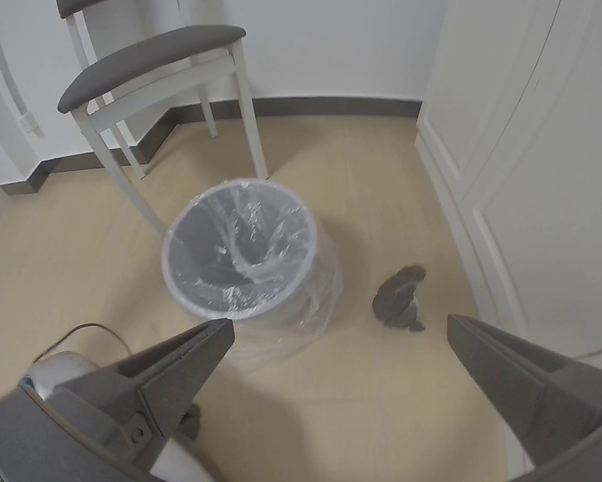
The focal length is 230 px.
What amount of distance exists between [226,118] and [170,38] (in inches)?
23.00

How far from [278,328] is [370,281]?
27.2 cm

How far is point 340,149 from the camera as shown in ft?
2.554

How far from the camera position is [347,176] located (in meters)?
0.705

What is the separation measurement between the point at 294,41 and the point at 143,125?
2.182 ft

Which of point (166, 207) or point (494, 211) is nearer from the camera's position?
point (494, 211)

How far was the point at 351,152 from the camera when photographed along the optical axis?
767 mm

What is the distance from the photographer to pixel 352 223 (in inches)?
24.10

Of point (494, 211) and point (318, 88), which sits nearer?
point (494, 211)

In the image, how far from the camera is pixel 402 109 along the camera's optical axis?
2.752 ft

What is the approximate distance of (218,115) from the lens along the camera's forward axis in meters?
0.927

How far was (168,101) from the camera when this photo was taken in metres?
0.870

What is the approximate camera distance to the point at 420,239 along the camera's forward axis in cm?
56.6

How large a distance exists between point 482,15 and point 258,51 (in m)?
0.743

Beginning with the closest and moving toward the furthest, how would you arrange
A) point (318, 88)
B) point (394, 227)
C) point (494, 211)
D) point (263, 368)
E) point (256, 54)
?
point (494, 211) < point (263, 368) < point (394, 227) < point (256, 54) < point (318, 88)

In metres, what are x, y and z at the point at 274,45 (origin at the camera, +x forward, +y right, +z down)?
(0.665, -0.121, -0.698)

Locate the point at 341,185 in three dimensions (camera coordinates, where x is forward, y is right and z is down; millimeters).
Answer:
(685, 122, -169)

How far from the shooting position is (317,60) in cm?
70.5

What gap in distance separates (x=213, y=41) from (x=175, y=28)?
1.900ft

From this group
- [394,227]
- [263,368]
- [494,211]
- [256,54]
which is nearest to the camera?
[494,211]

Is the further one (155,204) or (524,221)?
(155,204)

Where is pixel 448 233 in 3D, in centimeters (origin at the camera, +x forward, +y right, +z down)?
(56.5, 40.9, -1.1)

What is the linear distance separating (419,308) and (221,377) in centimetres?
45.0
